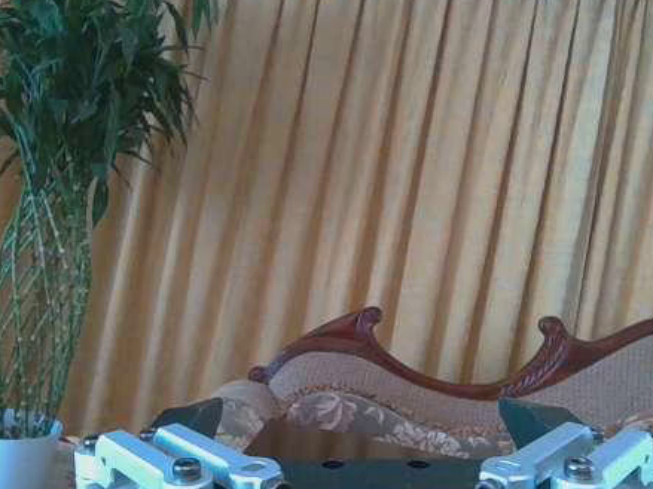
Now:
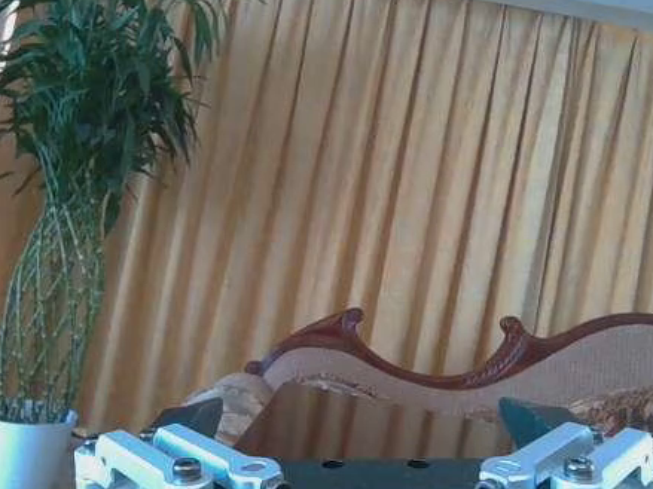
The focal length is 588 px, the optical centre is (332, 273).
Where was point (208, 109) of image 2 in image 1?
[209, 84]
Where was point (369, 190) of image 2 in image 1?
[389, 175]
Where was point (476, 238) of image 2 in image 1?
[509, 227]
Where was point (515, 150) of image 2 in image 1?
[553, 128]
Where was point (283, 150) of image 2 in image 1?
[293, 131]
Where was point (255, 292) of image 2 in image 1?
[262, 287]
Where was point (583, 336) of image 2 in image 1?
[636, 339]
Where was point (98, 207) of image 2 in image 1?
[84, 194]
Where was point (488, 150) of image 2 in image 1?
[522, 128]
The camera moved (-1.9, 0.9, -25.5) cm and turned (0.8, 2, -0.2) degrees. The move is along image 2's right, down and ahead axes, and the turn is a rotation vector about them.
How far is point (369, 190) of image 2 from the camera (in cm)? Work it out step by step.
Match in image 1: (389, 175)
Lens distortion: small
Corrected for the turn = (389, 175) rotated by (-0.8, -2, 0.2) degrees = (369, 184)
Parallax in y = 184 − 190 = -6 px, too small to triangulate
Estimated depth ≈ 263.6 cm
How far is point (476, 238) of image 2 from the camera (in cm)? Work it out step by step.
Match in image 1: (509, 227)
Lens distortion: small
Corrected for the turn = (509, 227) rotated by (-0.8, -2, 0.2) degrees = (487, 236)
Parallax in x = 487 − 476 = 11 px
Pixels from centre = 487 − 332 = 155 px
Depth = (focal length × move right − pixels from centre × move ahead) / parallax = (588 × (-1.9) − 155 × (-25.5)) / 11 = (-1117.2 − (-3952.5)) / 11 = 2835.3 / 11 = 257.8 cm
